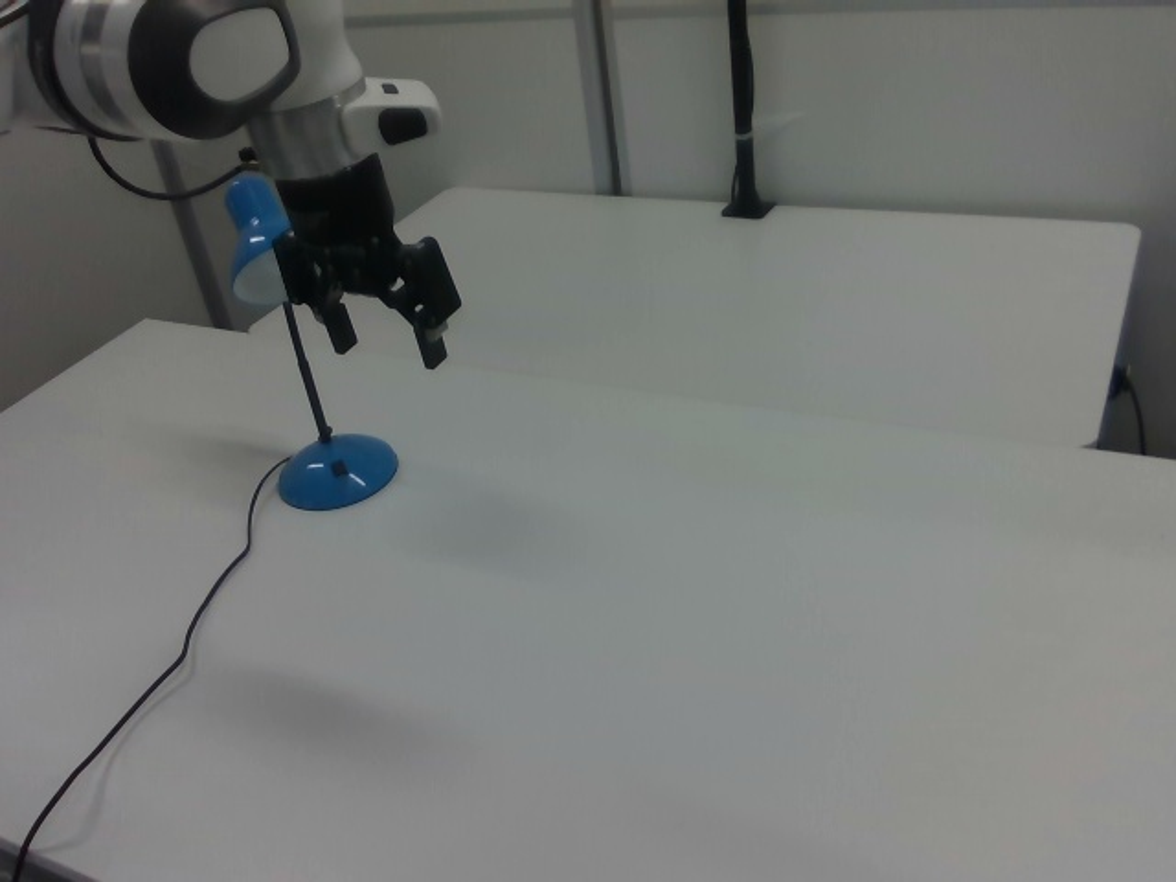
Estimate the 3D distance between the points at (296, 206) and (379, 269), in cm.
7.3
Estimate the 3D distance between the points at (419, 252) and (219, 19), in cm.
21.0
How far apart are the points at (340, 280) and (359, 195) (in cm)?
8.8
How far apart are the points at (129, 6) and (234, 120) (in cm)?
8.2
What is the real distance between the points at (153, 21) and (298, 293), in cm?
28.1
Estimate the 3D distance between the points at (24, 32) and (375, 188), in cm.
23.3
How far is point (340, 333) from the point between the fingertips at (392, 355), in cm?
4.8
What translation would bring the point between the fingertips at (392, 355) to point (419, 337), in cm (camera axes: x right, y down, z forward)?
2.9, -1.0, -4.7
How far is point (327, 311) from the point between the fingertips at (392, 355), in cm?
6.1
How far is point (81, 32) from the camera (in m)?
0.647
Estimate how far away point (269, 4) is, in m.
0.666
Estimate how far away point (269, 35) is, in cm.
66.8
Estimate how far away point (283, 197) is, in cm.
78.5
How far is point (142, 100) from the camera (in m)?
0.638
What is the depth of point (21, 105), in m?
0.685
